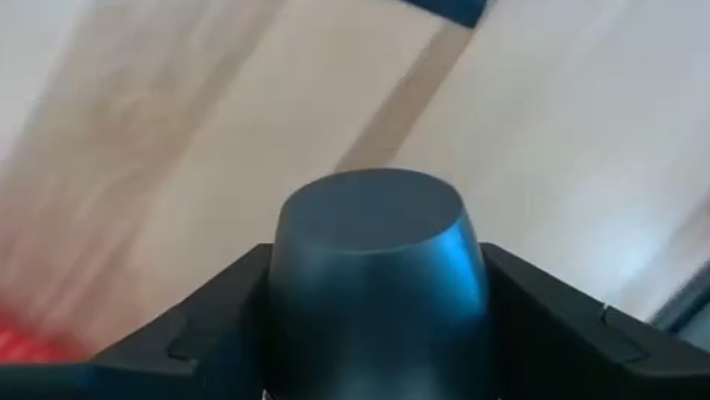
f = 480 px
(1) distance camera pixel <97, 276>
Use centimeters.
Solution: 16.9cm
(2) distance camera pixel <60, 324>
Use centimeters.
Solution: 17.4cm
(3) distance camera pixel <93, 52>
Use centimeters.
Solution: 14.2cm
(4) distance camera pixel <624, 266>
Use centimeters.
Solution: 18.7cm
